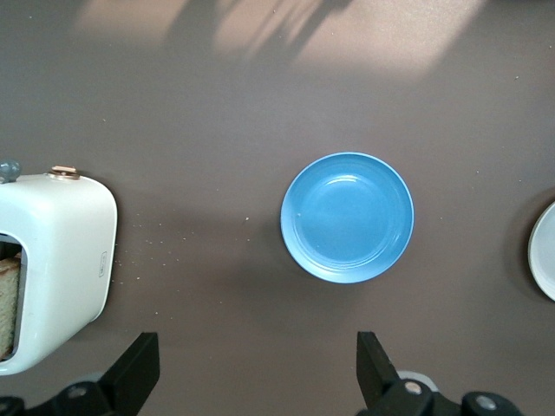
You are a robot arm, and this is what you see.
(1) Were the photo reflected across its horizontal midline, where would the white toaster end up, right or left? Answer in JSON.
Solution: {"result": "left"}
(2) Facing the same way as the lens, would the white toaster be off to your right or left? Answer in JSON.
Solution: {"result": "left"}
